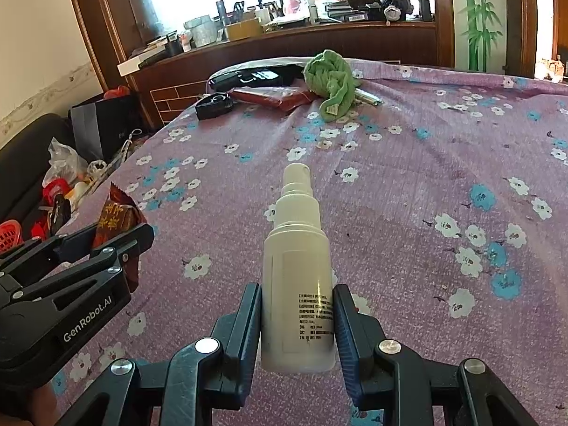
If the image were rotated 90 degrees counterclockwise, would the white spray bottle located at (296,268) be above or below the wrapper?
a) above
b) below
a
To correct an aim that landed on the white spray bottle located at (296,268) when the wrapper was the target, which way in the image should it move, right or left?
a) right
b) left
b
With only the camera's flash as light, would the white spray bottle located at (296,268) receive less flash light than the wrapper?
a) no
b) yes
a
